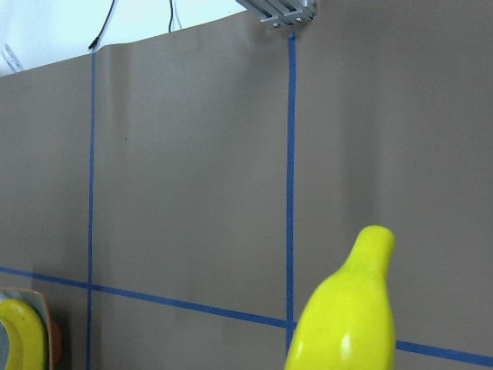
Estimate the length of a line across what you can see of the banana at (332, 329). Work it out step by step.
Actual span ≈ 2.8 cm
Endpoints: (297, 326), (394, 336)
Apparent span = √((394 - 297)² + (336 - 326)²) = 98 px
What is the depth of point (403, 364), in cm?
41.7
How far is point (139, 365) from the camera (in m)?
0.674
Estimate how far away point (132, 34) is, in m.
0.800
